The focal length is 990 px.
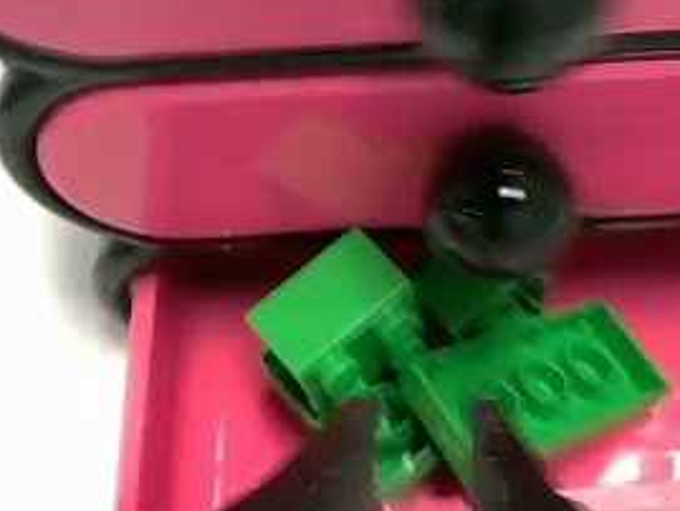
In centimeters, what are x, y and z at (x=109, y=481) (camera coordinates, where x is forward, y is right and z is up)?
(26.8, -6.0, -6.0)

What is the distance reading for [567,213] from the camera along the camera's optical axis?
181 millimetres

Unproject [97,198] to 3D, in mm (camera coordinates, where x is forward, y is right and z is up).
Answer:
(207, -48, 11)

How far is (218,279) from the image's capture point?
0.865 feet

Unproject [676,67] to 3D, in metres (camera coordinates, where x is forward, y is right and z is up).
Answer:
(0.171, 0.059, 0.033)

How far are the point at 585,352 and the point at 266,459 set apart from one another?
8.5cm

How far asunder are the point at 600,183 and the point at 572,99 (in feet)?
0.094

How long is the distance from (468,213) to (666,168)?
46 millimetres

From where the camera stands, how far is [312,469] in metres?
0.113

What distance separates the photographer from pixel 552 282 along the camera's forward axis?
0.867ft

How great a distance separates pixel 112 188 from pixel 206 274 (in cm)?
6.0

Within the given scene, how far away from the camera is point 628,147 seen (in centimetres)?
19.0

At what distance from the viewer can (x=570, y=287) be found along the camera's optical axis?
26.4 cm

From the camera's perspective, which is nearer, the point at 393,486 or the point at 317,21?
the point at 317,21

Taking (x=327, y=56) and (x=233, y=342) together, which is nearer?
(x=327, y=56)

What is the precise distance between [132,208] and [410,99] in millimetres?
66

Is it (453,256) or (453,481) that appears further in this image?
(453,481)

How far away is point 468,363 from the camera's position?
221mm

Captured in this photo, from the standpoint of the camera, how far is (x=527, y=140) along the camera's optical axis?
0.606ft

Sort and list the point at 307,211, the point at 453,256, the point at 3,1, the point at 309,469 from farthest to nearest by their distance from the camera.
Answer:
1. the point at 307,211
2. the point at 453,256
3. the point at 3,1
4. the point at 309,469

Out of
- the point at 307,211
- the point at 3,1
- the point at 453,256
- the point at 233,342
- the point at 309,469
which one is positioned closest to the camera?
the point at 309,469

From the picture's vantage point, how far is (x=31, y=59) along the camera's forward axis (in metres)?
0.172

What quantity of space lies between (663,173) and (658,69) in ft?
0.108
